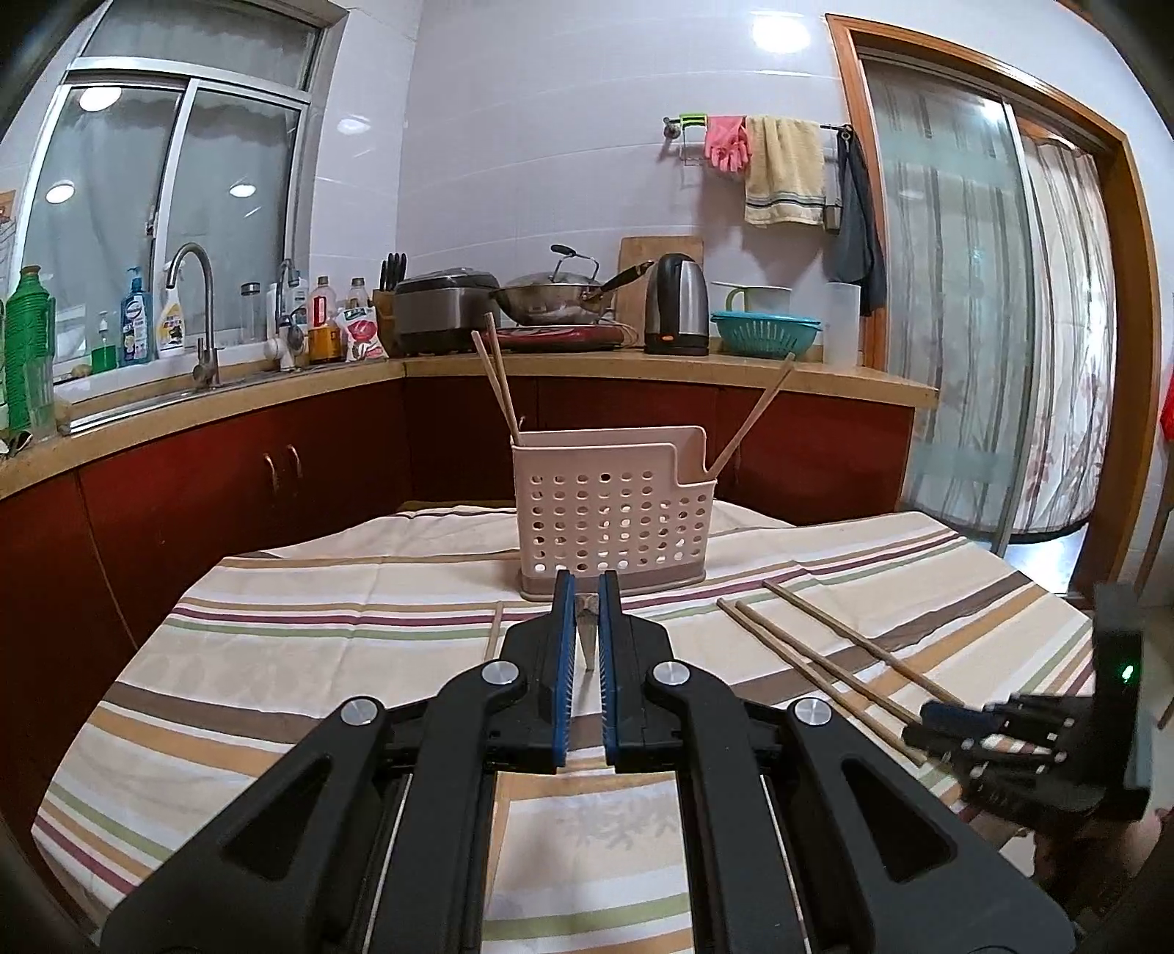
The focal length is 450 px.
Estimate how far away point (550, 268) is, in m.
1.39
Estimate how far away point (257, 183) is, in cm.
102.8
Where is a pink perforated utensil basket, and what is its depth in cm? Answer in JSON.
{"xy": [605, 498], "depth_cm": 38.5}
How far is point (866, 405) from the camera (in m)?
0.69
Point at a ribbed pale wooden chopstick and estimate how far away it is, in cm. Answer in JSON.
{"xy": [829, 621], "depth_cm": 34.9}
